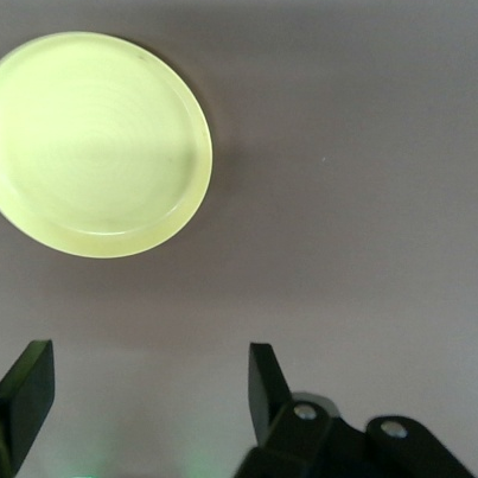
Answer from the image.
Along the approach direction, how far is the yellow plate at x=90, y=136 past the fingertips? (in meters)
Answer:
0.210 m
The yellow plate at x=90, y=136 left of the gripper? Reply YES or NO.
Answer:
YES
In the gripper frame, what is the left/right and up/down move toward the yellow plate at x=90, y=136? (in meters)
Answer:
left by 0.061 m / up by 0.082 m
